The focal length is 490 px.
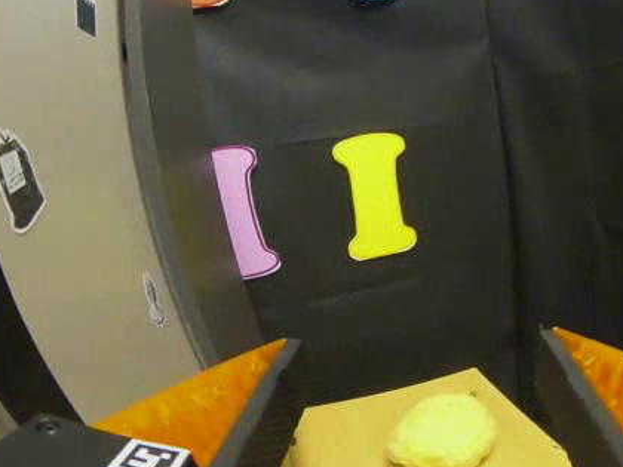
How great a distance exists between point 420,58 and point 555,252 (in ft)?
1.978

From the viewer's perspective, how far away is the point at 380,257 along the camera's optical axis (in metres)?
1.062

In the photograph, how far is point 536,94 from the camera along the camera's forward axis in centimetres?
91.9

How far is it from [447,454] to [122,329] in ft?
1.622

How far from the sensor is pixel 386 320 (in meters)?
1.097

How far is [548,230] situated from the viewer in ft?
3.290

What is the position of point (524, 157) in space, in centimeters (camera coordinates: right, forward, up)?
(48.7, 100.2, 18.5)

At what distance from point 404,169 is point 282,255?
13.50 inches

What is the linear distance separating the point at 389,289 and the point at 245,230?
1.170ft

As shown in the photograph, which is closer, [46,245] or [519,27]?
[46,245]

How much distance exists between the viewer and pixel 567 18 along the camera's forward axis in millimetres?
751

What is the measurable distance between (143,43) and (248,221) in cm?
63.1

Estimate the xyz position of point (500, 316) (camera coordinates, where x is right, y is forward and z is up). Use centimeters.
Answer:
(46.4, 113.8, -25.9)

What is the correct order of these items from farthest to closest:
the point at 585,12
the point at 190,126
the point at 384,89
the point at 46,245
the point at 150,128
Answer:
1. the point at 384,89
2. the point at 585,12
3. the point at 190,126
4. the point at 150,128
5. the point at 46,245

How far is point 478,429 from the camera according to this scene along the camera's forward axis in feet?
1.963

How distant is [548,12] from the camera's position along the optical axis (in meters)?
0.802

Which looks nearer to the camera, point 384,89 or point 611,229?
point 611,229

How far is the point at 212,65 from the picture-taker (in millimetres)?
918

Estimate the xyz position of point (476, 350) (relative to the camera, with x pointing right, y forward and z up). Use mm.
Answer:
(401, 1147, -359)

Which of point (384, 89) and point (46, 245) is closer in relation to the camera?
point (46, 245)

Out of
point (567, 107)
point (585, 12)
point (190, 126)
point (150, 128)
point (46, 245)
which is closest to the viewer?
point (46, 245)

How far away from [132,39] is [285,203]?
648mm

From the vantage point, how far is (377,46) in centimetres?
96.5
